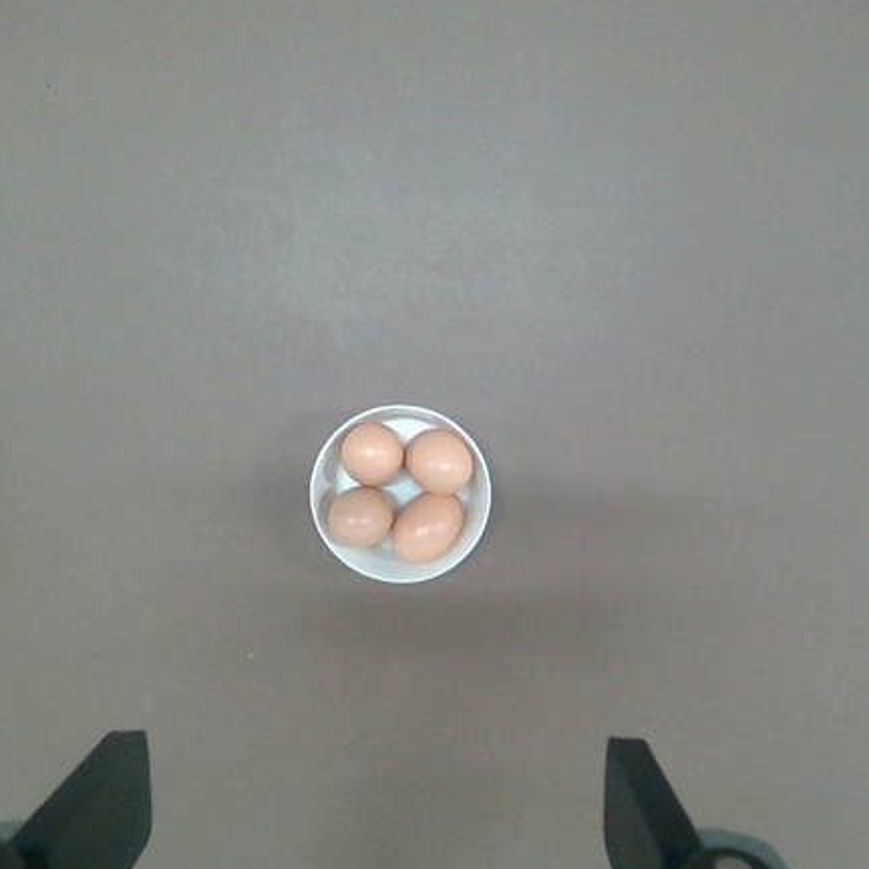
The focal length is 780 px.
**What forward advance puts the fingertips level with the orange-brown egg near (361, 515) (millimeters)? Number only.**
348

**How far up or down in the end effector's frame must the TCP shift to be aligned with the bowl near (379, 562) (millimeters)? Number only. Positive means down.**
43

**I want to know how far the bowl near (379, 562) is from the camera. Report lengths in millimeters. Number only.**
530

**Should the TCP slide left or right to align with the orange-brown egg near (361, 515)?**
left

